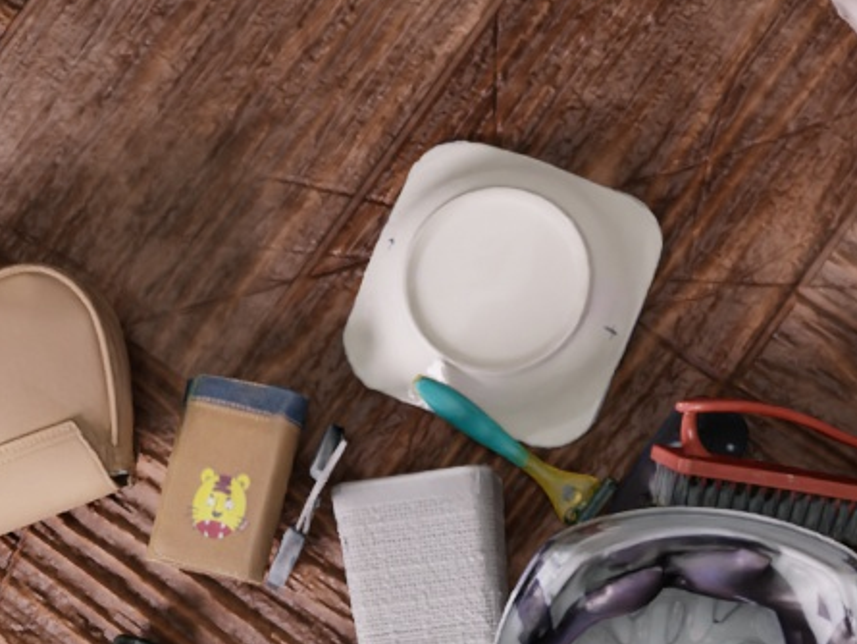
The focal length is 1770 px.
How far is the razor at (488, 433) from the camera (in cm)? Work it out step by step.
Edges: (414, 390), (606, 502)
Physical size parallel to the image plane ≈ 12.8 cm
Apparent size = √((606 − 414)² + (502 − 390)²) = 222 px
Distance from the camera = focal length × physical size ÷ apparent size = 1770 × 12.8 ÷ 222 = 102.1 cm
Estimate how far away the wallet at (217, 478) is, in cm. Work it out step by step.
Edges: (252, 382), (202, 574)
Physical size parallel to the image plane ≈ 11.6 cm
Apparent size = √((252 − 202)² + (574 − 382)²) = 198 px
Distance from the camera = focal length × physical size ÷ apparent size = 1770 × 11.6 ÷ 198 = 103.7 cm
